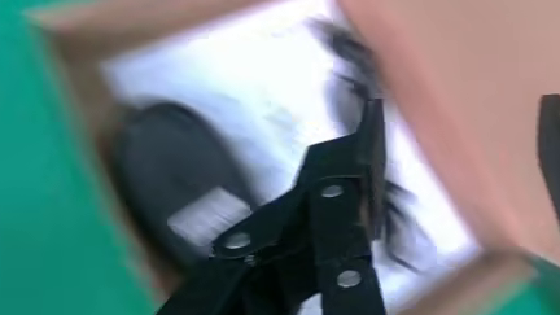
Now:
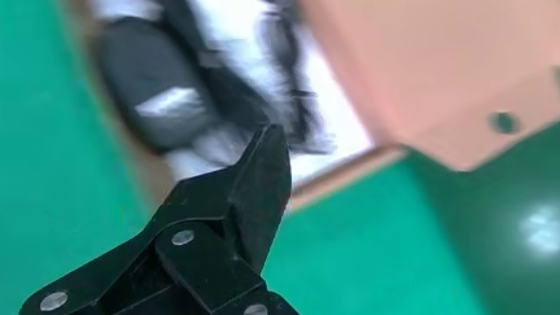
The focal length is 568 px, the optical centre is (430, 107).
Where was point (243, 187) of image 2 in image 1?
on the gripper
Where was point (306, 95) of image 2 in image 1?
[392, 187]
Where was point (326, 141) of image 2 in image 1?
[420, 248]
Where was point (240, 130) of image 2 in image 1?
hidden
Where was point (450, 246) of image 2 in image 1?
out of view
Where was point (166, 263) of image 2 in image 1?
on the gripper
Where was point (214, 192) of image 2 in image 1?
on the gripper
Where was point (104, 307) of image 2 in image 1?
on the gripper
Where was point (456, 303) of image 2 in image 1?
out of view
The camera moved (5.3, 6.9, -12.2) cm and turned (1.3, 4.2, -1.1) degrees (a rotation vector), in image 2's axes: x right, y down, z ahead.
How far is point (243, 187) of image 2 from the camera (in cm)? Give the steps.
Same point in image 1: it moves with the camera, so can't triangulate
Estimated depth ≈ 11.7 cm
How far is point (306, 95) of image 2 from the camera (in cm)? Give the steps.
Same point in image 1: (392, 187)
Lens distortion: small
Corrected for the turn = (392, 187) rotated by (-1.3, -4.2, 1.1) degrees = (348, 200)
Shift in y = 200 − 95 = 105 px
Pixels from centre = 200 − 107 = 93 px
Depth = (focal length × move down − pixels from centre × move ahead) / shift = (568 × 6.9 − 93 × (-12.2)) / 105 = (3919.2 − (-1134.6)) / 105 = 5053.8 / 105 = 48.1 cm
